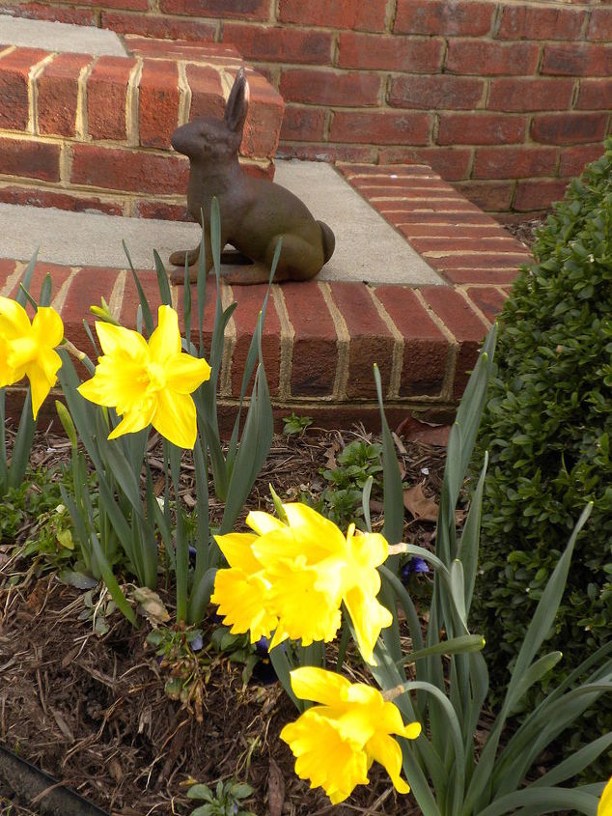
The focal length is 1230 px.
Q1. Camera-to-red brick at <128, 170> range?
A1. 211 centimetres

Q2. Length of the red brick at <128, 170> (longest side)?
A2. 20 centimetres

Q3. What's the range from the camera to the rabbit statue?
A3. 176 centimetres

